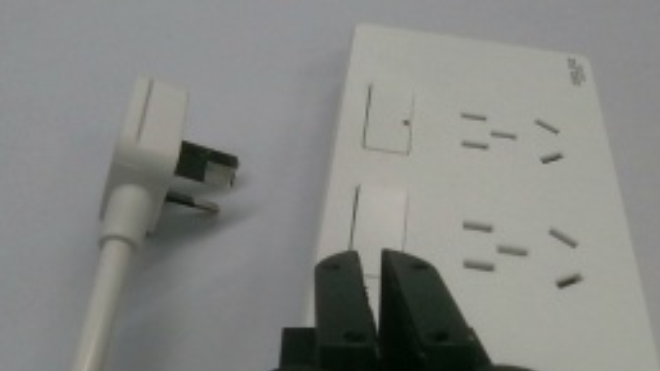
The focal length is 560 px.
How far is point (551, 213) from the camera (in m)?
0.154
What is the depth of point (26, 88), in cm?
20.3
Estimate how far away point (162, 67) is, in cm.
21.4
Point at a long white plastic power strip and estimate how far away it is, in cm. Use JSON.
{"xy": [471, 185], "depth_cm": 15.8}
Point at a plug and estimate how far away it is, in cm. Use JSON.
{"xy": [154, 157], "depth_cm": 14.5}
